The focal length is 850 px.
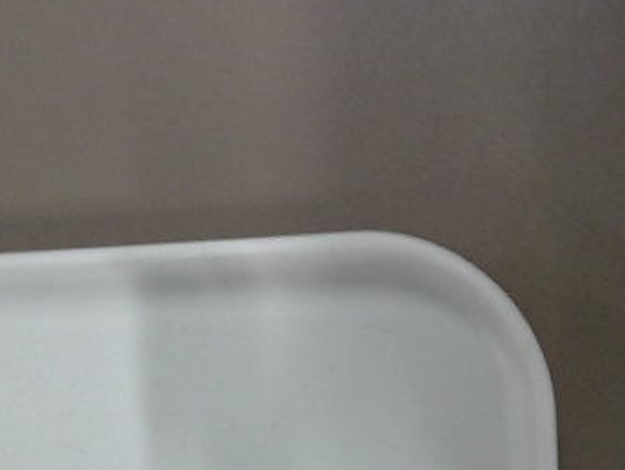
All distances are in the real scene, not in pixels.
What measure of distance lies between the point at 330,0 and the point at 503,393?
8.8 cm

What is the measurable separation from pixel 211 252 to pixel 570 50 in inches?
3.33

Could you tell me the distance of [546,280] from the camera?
164 mm

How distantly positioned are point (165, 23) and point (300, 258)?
0.06 meters

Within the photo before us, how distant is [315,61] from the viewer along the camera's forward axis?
18.0 cm

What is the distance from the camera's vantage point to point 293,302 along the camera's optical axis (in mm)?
180

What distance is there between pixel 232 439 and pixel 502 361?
0.200 ft

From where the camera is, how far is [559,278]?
163 millimetres

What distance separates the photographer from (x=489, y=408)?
167 millimetres

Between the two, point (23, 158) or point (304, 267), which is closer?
point (304, 267)

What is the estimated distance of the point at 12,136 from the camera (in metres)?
0.20

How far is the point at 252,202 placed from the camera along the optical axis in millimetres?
184

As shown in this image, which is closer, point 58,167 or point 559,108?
point 559,108

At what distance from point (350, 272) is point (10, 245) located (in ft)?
0.27

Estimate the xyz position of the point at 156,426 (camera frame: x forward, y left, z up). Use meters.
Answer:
(0.191, 0.034, -0.042)

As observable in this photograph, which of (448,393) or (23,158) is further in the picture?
(23,158)

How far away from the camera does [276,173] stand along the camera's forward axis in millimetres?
182

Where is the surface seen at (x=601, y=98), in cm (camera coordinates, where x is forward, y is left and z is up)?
(16.1, -5.6, 2.6)

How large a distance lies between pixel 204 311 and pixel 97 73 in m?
0.06

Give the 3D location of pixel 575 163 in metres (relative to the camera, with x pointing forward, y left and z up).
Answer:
(0.163, -0.051, 0.014)

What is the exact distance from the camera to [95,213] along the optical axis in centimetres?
19.6
